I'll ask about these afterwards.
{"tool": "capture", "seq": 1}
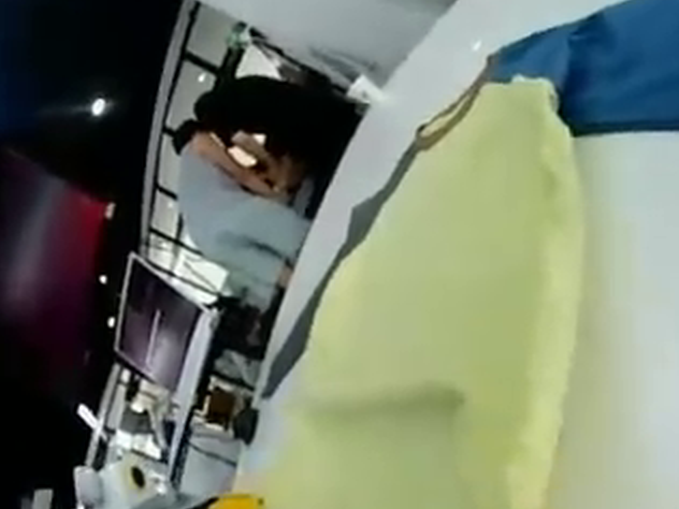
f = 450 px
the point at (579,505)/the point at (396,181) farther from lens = point at (396,181)
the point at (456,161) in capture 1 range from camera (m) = 0.367
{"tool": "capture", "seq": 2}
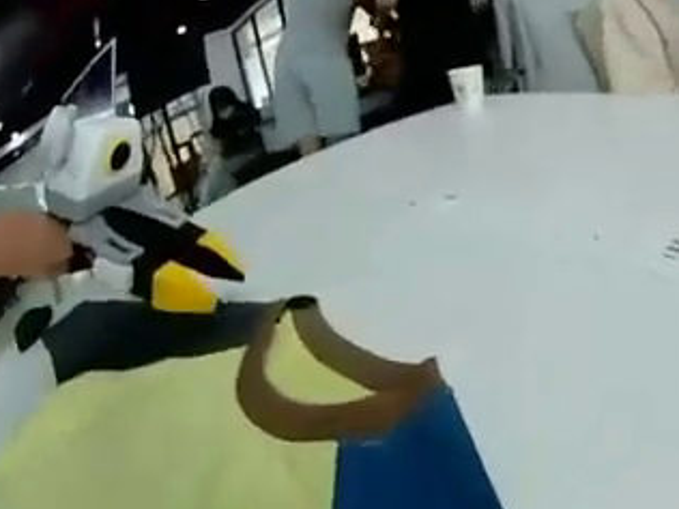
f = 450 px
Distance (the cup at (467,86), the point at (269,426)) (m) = 0.849
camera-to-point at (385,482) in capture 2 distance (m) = 0.141
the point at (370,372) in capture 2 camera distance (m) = 0.199
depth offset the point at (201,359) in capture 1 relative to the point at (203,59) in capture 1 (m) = -3.048
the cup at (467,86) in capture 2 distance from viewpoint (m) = 0.874
